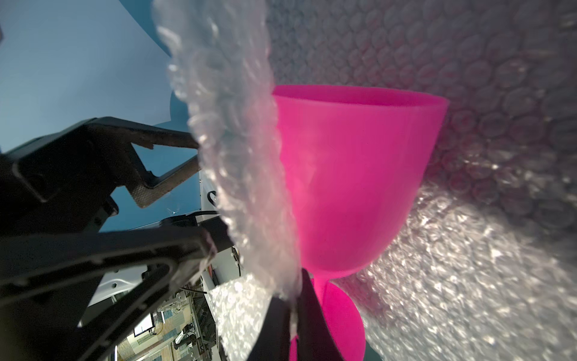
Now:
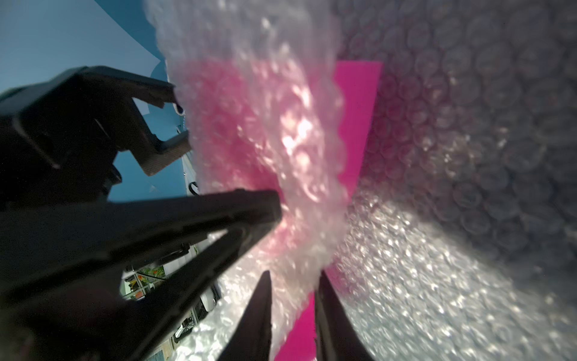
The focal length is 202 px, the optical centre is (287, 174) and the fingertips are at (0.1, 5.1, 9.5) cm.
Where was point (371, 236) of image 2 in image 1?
[424, 252]
